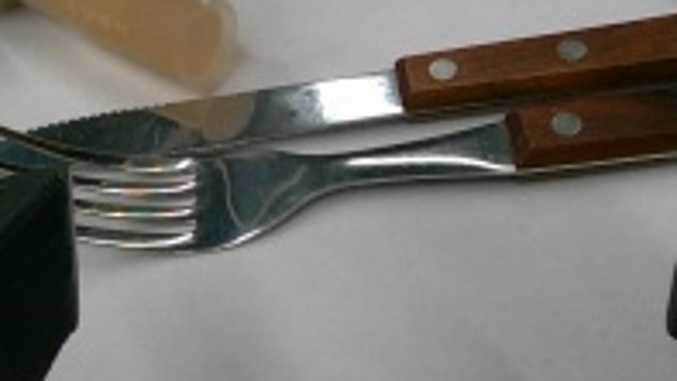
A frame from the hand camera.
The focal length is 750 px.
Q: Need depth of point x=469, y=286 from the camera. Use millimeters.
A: Approximately 139 mm
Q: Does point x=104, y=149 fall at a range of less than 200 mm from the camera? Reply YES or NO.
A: YES
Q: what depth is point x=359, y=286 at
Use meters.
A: Approximately 0.141 m
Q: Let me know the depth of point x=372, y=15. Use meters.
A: Approximately 0.184 m
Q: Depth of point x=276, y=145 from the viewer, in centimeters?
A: Approximately 16.2 cm
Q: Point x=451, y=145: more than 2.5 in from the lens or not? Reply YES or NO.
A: YES
